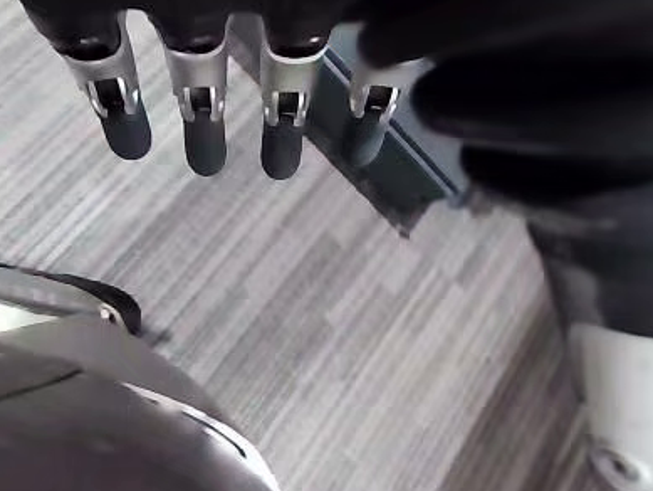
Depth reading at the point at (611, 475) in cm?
12.8
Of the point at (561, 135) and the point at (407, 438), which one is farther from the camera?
point at (407, 438)
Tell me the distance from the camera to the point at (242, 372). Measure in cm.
56.6
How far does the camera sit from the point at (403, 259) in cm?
69.1
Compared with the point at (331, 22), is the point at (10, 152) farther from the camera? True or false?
True.
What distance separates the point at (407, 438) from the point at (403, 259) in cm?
22.8
